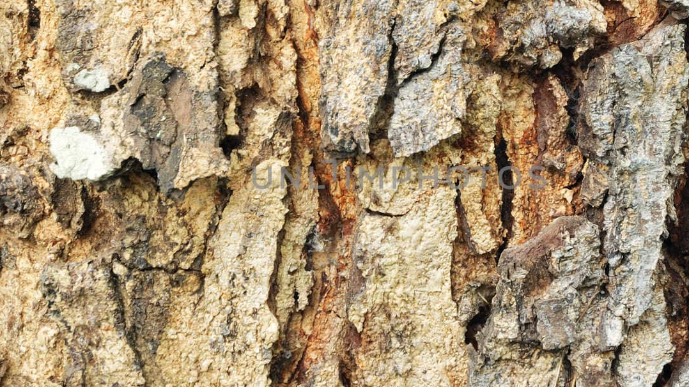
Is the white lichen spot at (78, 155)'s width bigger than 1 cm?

Yep

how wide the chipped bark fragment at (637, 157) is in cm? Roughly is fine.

4 cm

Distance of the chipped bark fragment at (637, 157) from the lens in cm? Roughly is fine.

38 cm

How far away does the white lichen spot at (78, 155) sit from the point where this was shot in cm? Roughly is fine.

38 cm

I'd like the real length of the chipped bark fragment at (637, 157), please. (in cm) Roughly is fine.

12 cm

